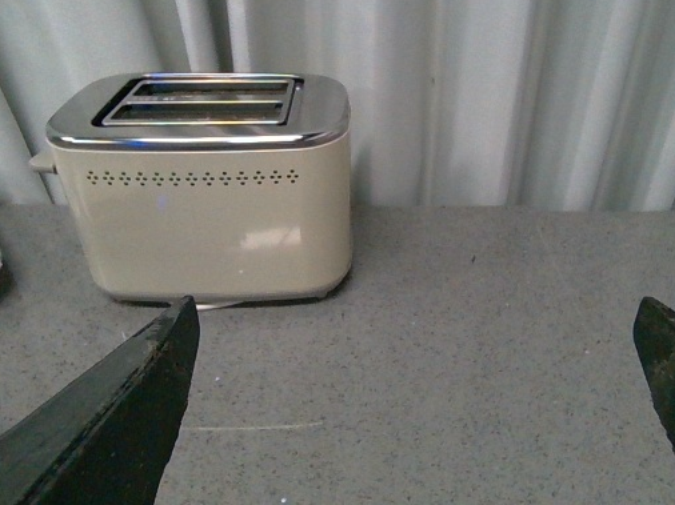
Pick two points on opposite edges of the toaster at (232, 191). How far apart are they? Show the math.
Actual span: about 23.9 cm
Edge pixels: (64, 191), (350, 191)
Span in the image = 350 - 64 = 286 px
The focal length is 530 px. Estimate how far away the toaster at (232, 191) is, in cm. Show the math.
Depth = focal length * actual span / span in the image = 530 * 23.9 / 286 = 44.3 cm
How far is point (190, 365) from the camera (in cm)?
9.4
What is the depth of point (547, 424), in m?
0.401
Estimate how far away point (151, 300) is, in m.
0.497
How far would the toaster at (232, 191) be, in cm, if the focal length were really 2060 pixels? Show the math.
Depth = focal length * actual span / span in the image = 2060 * 23.9 / 286 = 172.1 cm
